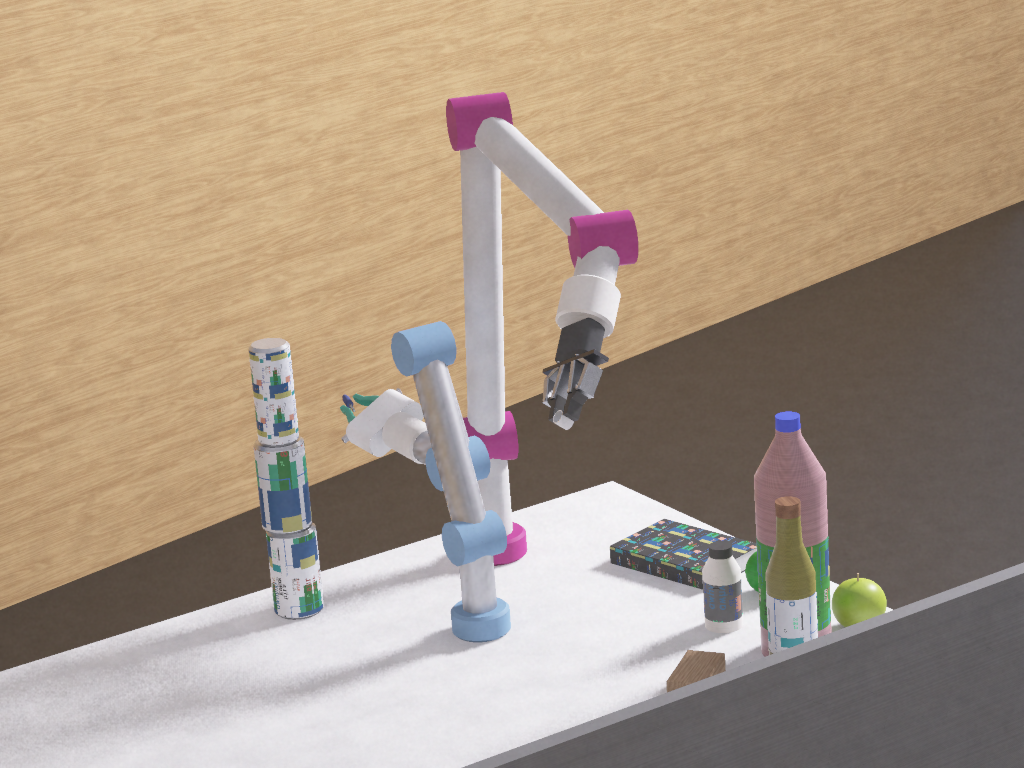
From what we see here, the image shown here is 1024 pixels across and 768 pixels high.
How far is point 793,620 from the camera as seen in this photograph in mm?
3205

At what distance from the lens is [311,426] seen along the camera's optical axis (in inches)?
254.81

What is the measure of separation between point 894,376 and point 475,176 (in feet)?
12.21

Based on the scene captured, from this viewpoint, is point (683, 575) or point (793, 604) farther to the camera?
point (683, 575)

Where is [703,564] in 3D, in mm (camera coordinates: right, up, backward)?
(254, -240, -3544)

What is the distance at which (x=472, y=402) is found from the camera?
3585 millimetres

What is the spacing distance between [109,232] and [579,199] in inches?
112.03

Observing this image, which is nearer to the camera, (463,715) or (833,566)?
(463,715)

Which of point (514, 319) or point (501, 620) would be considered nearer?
point (501, 620)

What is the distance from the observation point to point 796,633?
3.21 metres

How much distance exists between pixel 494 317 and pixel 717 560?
44.1 cm

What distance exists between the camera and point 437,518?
6245 mm

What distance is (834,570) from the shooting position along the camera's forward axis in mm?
5796

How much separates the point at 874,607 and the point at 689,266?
13.325 ft

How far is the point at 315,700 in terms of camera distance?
329.4 centimetres

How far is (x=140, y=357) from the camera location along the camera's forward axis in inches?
238.63

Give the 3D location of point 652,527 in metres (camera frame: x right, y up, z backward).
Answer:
(0.194, -0.198, -3.678)
